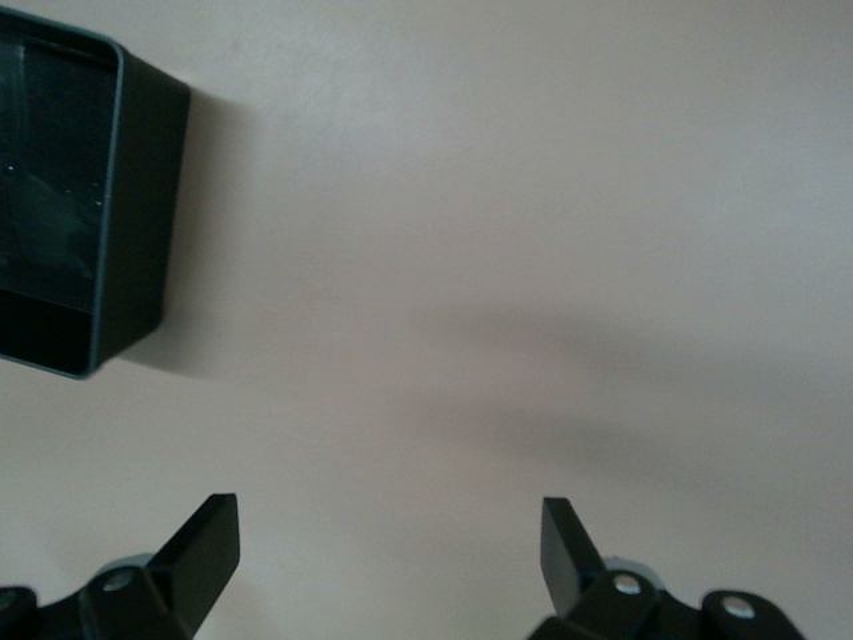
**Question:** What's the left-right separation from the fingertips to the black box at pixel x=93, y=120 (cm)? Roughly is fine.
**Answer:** 27 centimeters to the left

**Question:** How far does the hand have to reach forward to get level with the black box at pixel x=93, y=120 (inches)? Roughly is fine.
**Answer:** 12 inches

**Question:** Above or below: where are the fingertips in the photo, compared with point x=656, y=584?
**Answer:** above

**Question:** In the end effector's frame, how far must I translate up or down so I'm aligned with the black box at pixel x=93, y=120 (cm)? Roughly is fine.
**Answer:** 20 centimeters up

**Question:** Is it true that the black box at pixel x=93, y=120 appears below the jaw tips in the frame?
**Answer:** no

